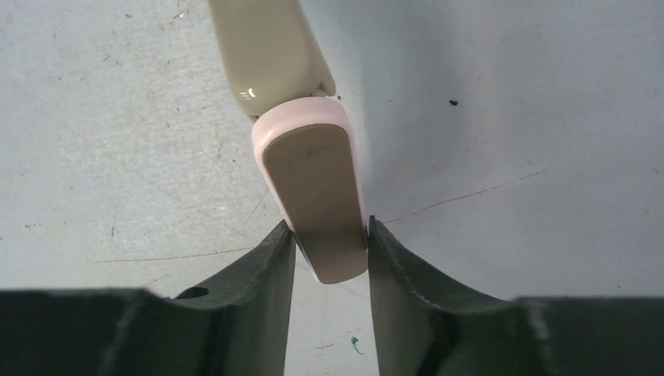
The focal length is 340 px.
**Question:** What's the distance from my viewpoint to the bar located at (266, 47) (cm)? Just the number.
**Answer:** 9.3

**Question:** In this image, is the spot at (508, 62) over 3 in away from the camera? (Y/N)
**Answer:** Y

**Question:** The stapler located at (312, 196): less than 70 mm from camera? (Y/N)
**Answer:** N

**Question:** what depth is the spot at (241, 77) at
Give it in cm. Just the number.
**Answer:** 9.3

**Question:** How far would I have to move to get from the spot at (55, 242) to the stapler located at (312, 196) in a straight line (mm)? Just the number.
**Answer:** 199

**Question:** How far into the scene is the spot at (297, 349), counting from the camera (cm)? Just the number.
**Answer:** 20.1

